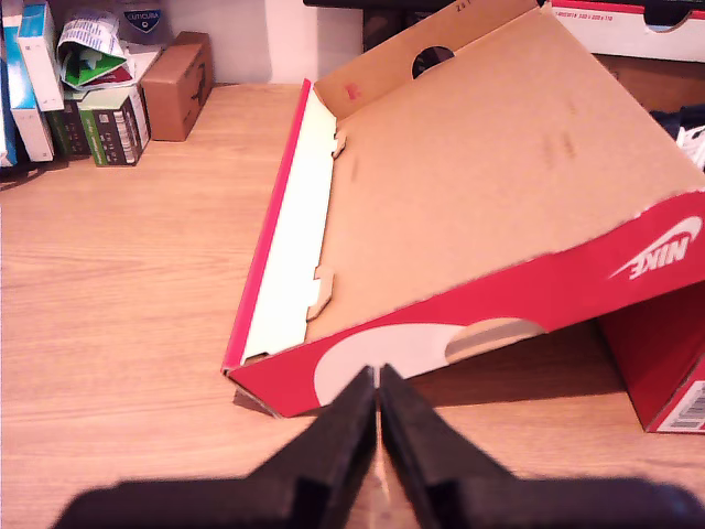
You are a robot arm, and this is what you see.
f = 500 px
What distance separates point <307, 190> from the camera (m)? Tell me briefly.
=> The distance between the lens and point <307, 190> is 0.353 metres.
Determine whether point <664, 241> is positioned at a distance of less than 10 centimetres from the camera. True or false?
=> False
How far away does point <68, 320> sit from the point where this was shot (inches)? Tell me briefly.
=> In this image, the depth of point <68, 320> is roughly 11.3 inches.
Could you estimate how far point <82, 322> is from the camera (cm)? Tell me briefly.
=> Along the camera's viewing axis, point <82, 322> is 28.6 centimetres out.
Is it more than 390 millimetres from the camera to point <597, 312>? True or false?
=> False
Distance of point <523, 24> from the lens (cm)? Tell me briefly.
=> Point <523, 24> appears at a camera distance of 39.7 centimetres.
